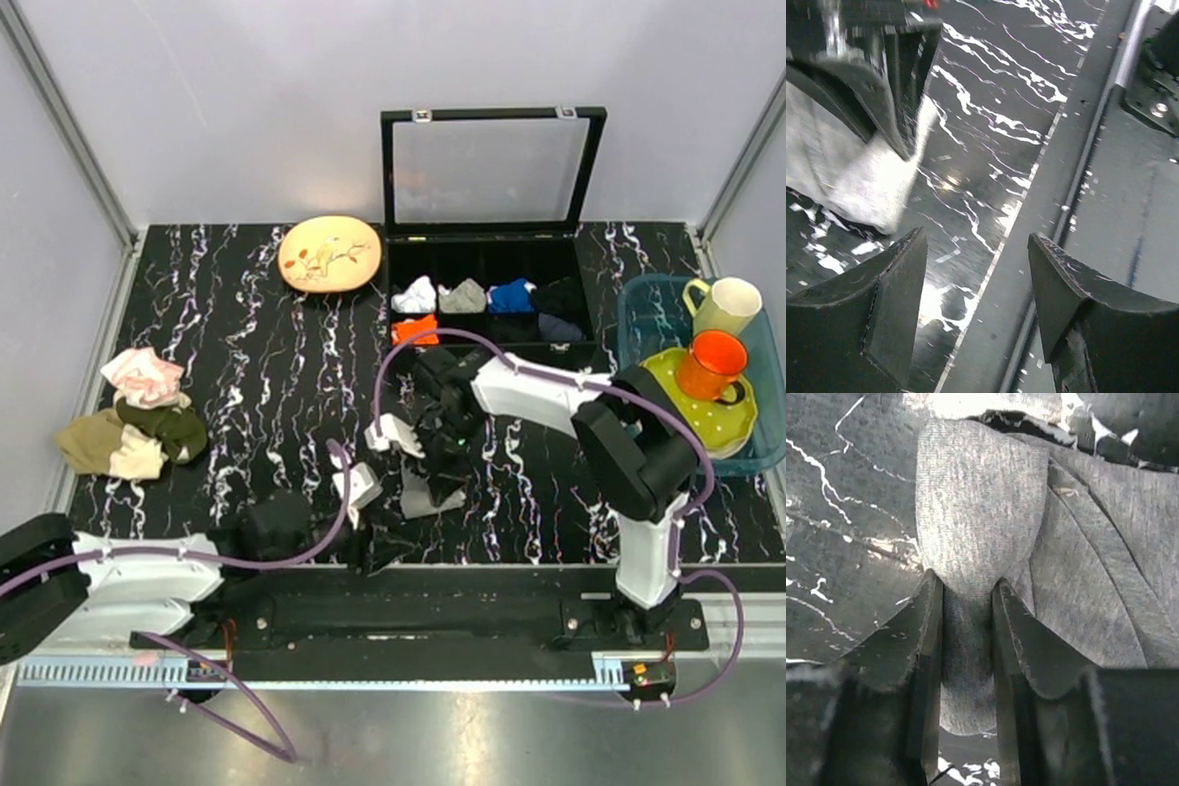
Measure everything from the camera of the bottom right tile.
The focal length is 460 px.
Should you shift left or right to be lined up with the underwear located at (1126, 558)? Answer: Right.
